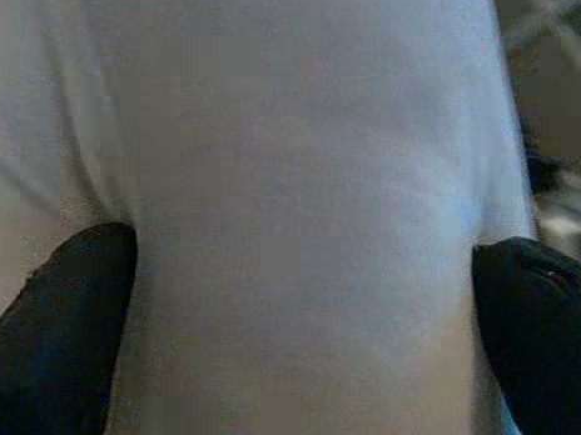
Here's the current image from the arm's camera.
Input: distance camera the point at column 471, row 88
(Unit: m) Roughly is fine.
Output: around 0.10 m
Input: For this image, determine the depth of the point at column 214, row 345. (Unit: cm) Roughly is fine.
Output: around 7 cm
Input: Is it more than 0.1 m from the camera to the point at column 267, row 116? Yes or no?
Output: no
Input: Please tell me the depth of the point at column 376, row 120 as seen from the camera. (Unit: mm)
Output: around 84 mm
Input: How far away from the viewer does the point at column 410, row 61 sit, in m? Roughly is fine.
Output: around 0.09 m
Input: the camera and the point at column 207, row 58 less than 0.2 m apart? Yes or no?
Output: yes
